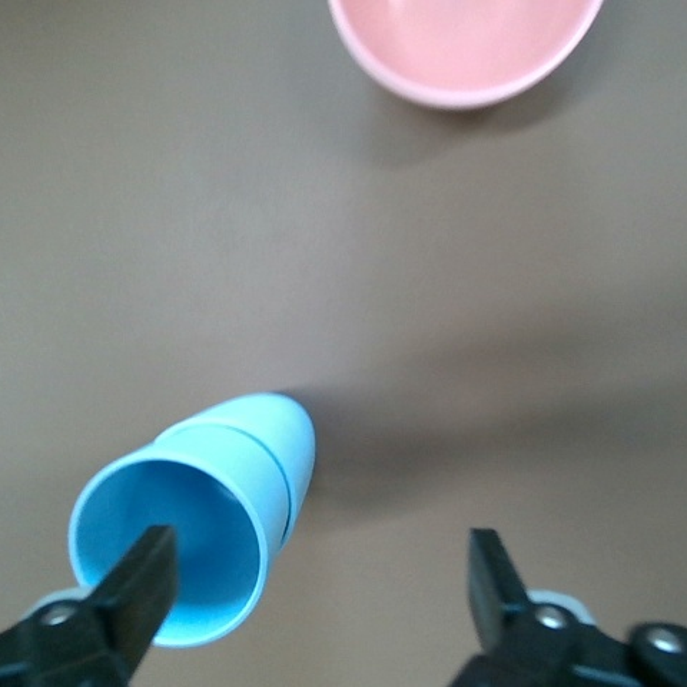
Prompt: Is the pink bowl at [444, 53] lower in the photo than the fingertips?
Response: No

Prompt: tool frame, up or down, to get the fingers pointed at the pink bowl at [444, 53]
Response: Up

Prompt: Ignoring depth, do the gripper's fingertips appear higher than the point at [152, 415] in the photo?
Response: No

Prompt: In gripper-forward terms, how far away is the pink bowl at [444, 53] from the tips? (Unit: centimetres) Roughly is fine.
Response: ~17 cm

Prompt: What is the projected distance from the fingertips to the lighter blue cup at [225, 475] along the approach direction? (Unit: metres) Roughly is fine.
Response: ~0.04 m

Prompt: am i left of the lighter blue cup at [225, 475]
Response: No

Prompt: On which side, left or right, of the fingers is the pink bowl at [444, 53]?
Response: Right

